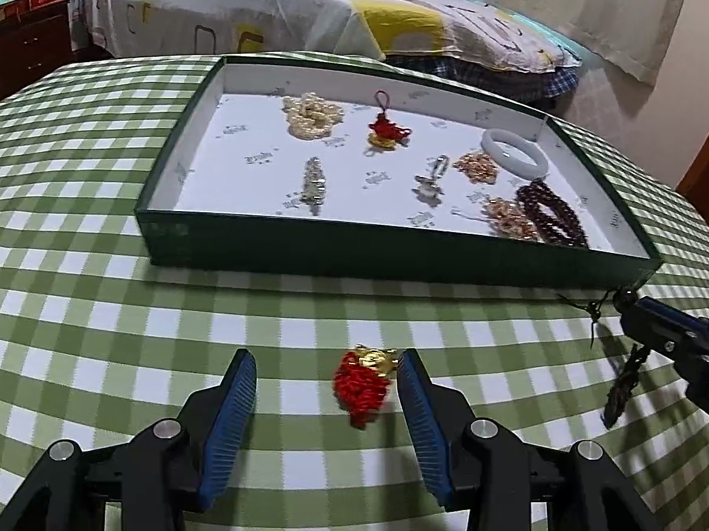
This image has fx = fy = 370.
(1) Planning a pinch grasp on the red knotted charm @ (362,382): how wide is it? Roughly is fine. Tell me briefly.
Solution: Measured across, the red knotted charm @ (362,382) comes to 2 cm.
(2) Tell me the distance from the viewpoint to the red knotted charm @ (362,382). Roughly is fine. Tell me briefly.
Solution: From the viewpoint of this photo, the red knotted charm @ (362,382) is 13 cm away.
